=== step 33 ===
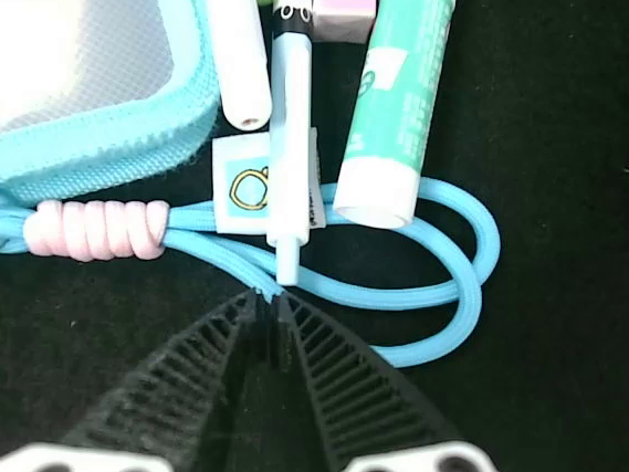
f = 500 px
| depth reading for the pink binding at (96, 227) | 13 cm |
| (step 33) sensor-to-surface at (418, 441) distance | 8 cm |
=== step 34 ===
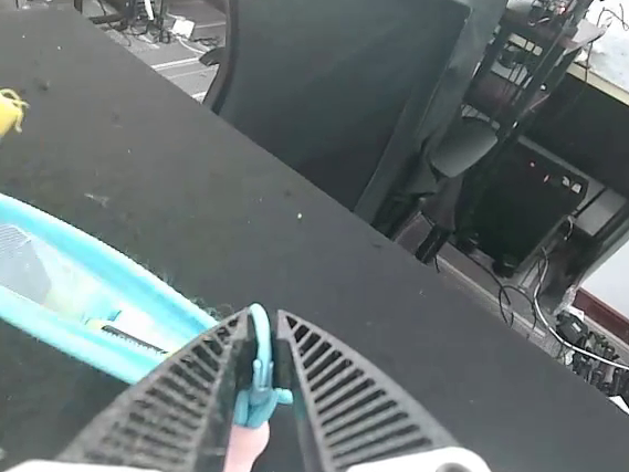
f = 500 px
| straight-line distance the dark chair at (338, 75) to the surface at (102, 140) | 33 cm |
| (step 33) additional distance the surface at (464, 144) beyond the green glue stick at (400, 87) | 2 cm |
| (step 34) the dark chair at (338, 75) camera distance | 66 cm |
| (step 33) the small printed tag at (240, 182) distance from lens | 14 cm |
